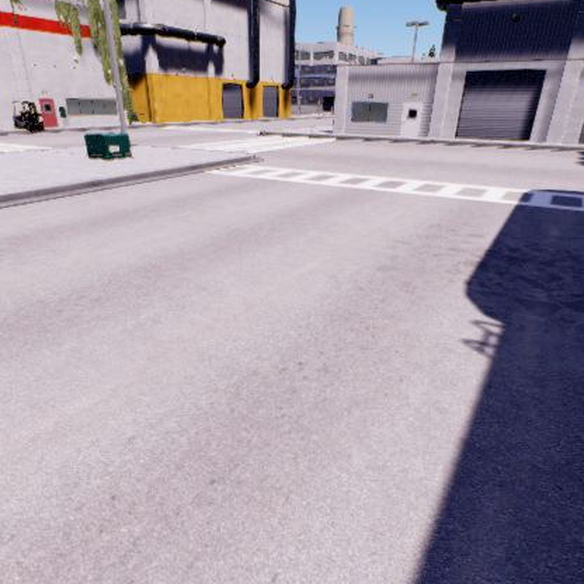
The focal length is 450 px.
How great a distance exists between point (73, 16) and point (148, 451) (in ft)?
167

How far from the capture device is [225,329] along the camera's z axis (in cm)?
583

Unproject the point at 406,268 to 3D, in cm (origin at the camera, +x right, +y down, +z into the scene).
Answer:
(205, -37, 822)

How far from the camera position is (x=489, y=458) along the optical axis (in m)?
3.70

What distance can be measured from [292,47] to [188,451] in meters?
79.4

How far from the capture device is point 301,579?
2.64m

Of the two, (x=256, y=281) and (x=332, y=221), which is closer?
(x=256, y=281)

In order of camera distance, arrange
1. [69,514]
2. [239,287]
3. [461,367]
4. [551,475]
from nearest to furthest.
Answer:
[69,514] → [551,475] → [461,367] → [239,287]

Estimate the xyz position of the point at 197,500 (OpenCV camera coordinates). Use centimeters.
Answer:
(-71, 156, 319)

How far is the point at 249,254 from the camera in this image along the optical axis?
882cm

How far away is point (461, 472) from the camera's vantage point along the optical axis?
3537mm

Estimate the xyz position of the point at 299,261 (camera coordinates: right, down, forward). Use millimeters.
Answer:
(132, -521, 8486)

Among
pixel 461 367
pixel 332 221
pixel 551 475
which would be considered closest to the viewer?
pixel 551 475

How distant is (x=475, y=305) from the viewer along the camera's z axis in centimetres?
674

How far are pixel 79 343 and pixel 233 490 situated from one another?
10.3ft

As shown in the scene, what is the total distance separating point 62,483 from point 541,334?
5.70m

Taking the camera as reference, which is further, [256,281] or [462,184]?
[462,184]

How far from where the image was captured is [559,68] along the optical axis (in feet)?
103

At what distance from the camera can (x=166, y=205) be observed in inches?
510

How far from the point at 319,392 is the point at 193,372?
1.40 m

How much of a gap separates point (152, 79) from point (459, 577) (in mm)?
58165

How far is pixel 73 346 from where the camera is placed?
533cm

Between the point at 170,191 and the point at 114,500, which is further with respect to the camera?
the point at 170,191
